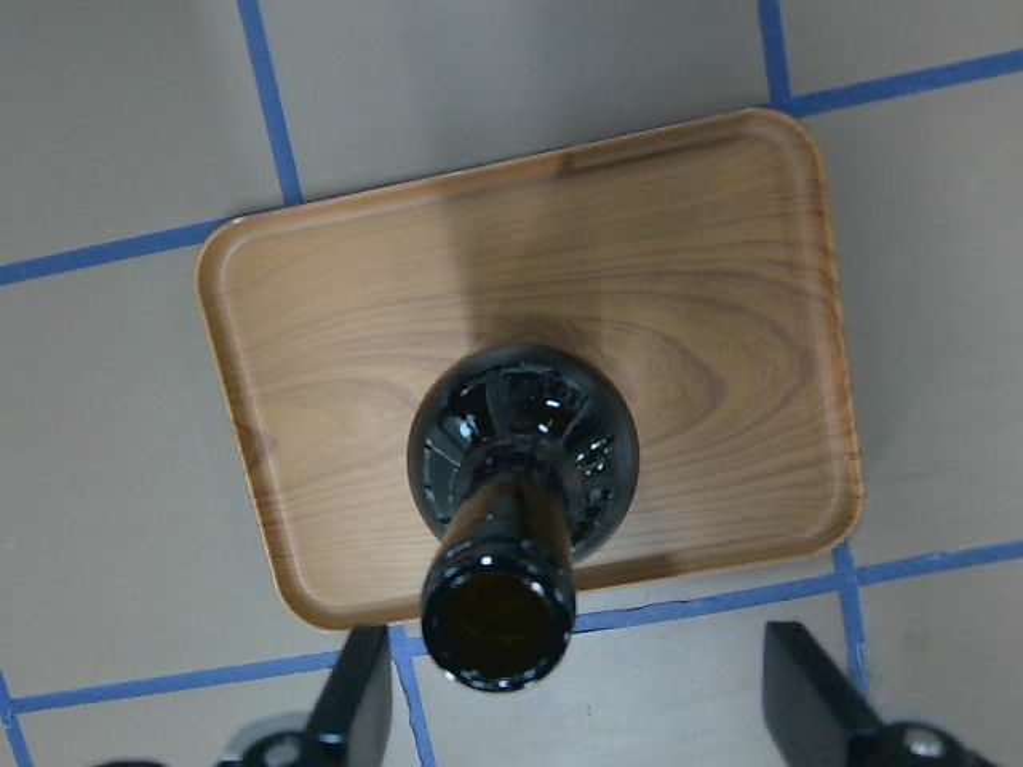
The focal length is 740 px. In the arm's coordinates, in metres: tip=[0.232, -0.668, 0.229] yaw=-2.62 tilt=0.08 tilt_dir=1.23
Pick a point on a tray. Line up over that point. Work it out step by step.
Tray: pixel (662, 254)
Spot straight below the gripper: (570, 553)
Gap right in the picture ~ 0.047 m
Gap up in the picture ~ 0.088 m
Picture right, in the arm's axes = (cos(yaw), sin(yaw)) = (cos(-2.62), sin(-2.62)) = (-0.867, -0.498)
Picture up, in the arm's axes = (-sin(yaw), cos(yaw)) = (0.498, -0.867)
Move = gap right * picture right + gap up * picture up = 0.047 * (-0.867, -0.498) + 0.088 * (0.498, -0.867) = (0.003, -0.100) m
Target = tip + move = (0.232, -0.668) + (0.003, -0.100) = (0.235, -0.768) m
Distance to move = sqrt(0.003**2 + (-0.100)**2) = 0.100 m
Lined up already (within 0.02 m)? 0.100 >= 0.02, so no
